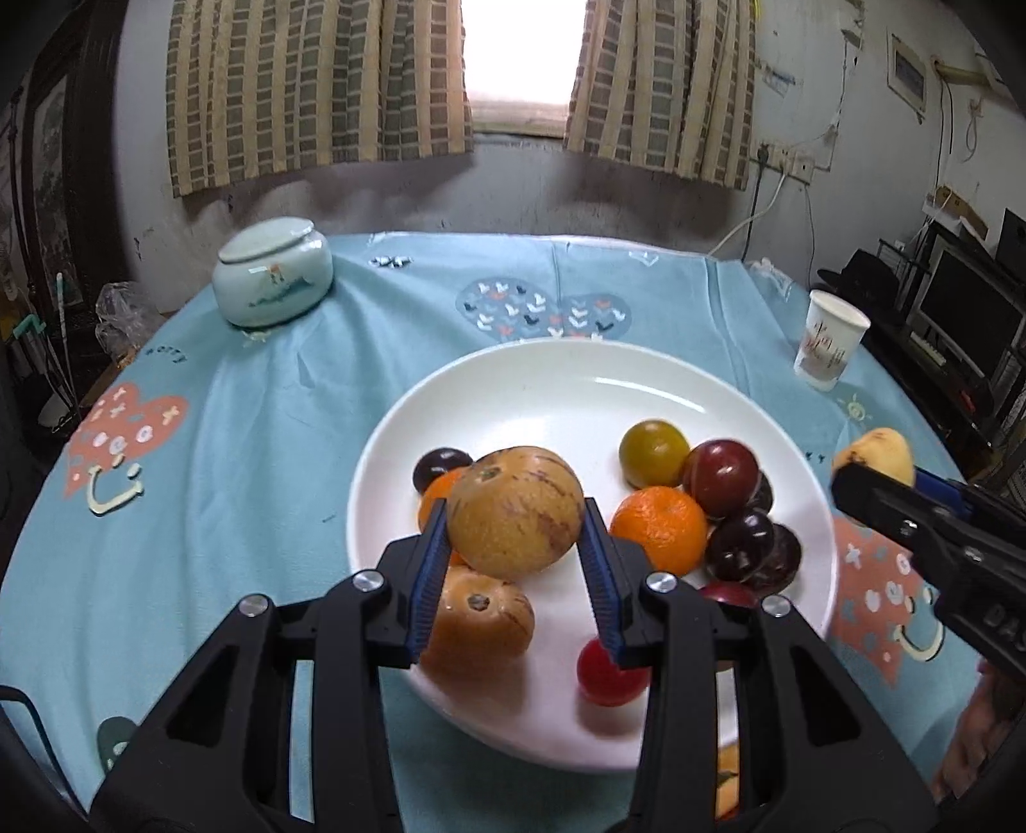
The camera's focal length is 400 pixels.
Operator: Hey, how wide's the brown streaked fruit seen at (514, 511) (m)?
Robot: It measures about 0.04 m.
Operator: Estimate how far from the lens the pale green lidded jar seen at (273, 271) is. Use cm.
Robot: Roughly 30 cm from the viewpoint.
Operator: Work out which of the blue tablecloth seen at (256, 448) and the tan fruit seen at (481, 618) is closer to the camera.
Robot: The tan fruit is nearer.
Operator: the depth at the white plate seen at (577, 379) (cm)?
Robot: Roughly 27 cm.
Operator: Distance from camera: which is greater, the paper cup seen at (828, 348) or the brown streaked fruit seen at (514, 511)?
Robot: That's the paper cup.
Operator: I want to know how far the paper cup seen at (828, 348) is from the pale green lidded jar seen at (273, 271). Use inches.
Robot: About 21 in.
